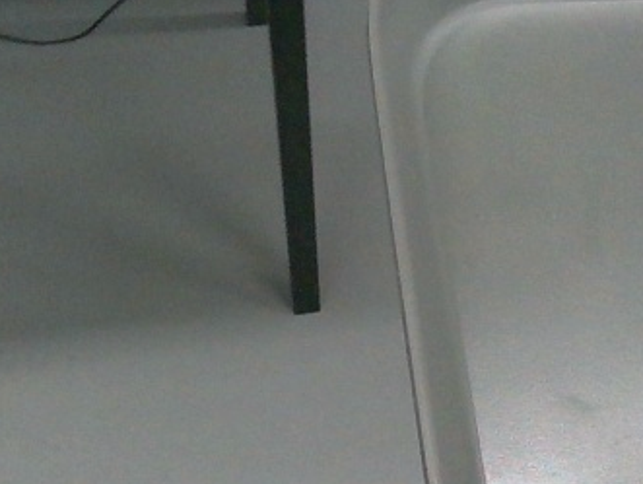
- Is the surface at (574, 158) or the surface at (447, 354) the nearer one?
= surface at (447, 354)
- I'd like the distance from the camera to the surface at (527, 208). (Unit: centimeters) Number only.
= 12
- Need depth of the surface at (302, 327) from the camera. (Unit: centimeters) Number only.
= 106
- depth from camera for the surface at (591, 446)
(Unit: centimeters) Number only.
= 10
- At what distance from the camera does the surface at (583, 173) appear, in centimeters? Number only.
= 13
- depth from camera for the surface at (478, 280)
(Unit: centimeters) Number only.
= 12
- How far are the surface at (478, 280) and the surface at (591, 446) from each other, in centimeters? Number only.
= 3
